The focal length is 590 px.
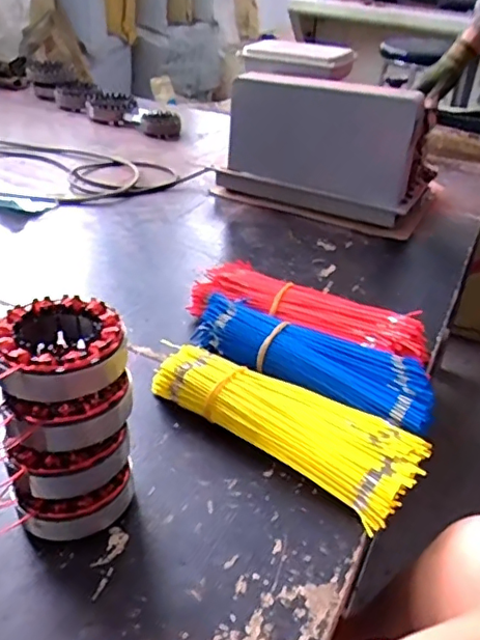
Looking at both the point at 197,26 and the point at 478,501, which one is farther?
the point at 197,26

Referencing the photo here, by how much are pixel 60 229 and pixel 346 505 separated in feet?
2.01

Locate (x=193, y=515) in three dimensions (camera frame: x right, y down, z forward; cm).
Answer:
(-3.6, 15.2, 46.0)

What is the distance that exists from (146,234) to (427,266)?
0.43 metres

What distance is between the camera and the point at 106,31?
2.01m

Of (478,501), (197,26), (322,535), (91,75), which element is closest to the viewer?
(322,535)

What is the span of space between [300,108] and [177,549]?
0.67m

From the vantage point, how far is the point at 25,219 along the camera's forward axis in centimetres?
89.4

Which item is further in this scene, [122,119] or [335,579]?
[122,119]

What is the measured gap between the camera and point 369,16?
8.234 ft

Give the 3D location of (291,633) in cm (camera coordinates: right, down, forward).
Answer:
(3.4, 20.3, 38.1)

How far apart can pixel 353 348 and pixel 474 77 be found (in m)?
2.17

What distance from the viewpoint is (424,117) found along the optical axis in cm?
89.9

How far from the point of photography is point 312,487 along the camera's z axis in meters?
0.48

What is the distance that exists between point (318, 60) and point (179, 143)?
39.1 centimetres

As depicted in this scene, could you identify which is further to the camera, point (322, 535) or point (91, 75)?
point (91, 75)

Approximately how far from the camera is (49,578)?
41.4 cm

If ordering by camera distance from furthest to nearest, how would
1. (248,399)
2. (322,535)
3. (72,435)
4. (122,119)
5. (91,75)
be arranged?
(91,75) → (122,119) → (248,399) → (322,535) → (72,435)

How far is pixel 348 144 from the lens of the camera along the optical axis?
0.87 meters

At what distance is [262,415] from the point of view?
1.633 ft

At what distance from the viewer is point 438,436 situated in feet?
4.16

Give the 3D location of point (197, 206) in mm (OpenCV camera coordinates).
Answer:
(-71, -189, 979)

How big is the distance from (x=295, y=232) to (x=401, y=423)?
17.08 inches
